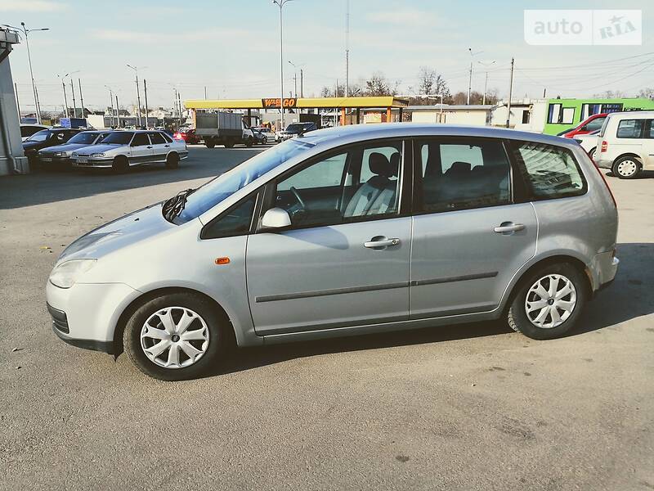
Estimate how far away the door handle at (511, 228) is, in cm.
345.4
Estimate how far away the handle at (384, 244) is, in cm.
325.1
